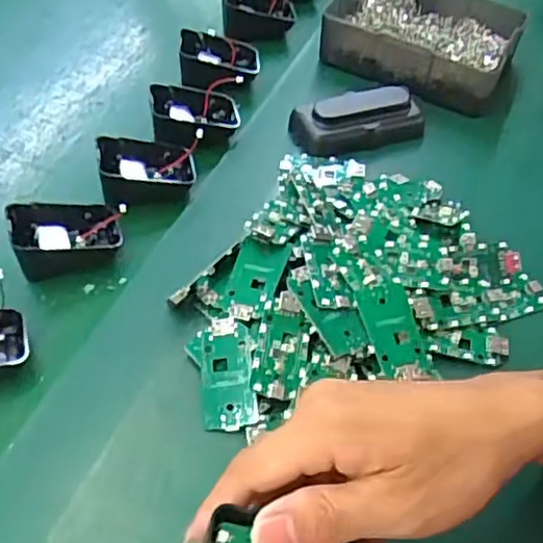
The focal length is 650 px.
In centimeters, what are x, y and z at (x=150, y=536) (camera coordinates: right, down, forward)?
(-6.2, 13.6, 33.2)

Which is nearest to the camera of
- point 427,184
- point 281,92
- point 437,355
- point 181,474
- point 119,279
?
point 181,474

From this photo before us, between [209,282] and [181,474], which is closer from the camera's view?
[181,474]

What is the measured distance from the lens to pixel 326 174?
0.508m

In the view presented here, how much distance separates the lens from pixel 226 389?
375mm

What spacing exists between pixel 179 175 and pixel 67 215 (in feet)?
0.306

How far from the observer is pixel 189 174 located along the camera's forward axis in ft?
1.618

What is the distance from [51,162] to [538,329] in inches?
15.18

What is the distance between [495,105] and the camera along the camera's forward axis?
22.81 inches

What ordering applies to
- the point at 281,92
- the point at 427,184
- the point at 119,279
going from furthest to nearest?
the point at 281,92 → the point at 427,184 → the point at 119,279

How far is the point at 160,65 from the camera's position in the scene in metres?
0.605

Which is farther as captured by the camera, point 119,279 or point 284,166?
point 284,166

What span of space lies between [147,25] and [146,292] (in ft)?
1.116

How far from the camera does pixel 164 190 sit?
0.477m

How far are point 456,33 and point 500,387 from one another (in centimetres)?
42.8

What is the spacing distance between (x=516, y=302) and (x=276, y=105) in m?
0.268

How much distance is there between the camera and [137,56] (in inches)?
24.32

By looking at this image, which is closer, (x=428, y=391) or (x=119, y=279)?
(x=428, y=391)

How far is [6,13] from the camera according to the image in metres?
0.674

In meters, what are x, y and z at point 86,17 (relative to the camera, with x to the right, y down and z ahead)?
(-0.182, -0.251, 0.664)

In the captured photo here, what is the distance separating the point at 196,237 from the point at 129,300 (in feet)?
0.248

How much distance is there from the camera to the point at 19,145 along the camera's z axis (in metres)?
0.536

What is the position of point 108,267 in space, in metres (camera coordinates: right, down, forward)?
(-0.109, -0.002, 0.446)
